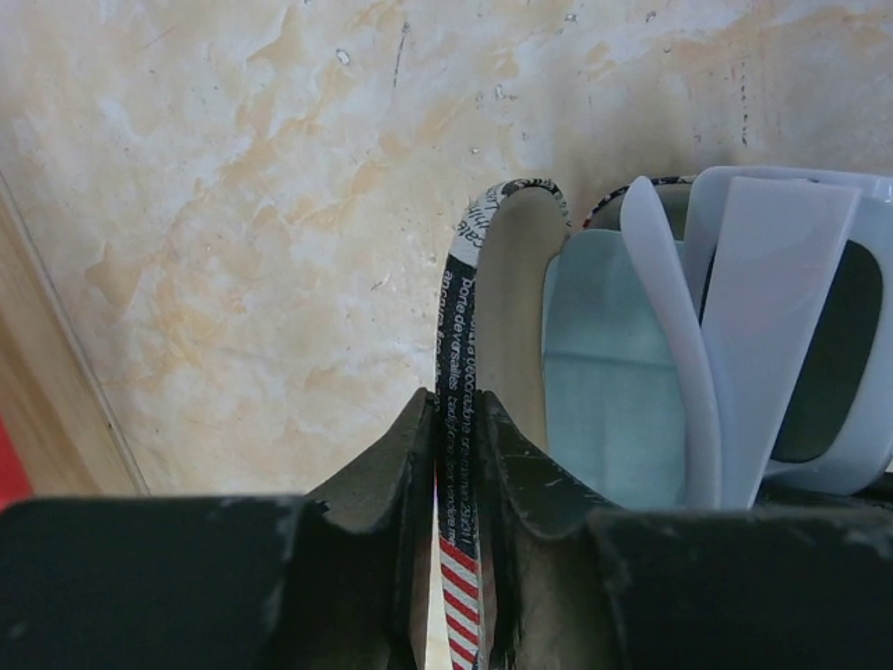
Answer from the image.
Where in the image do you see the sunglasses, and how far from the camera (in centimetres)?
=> (x=761, y=321), 9.4 cm
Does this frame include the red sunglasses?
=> no
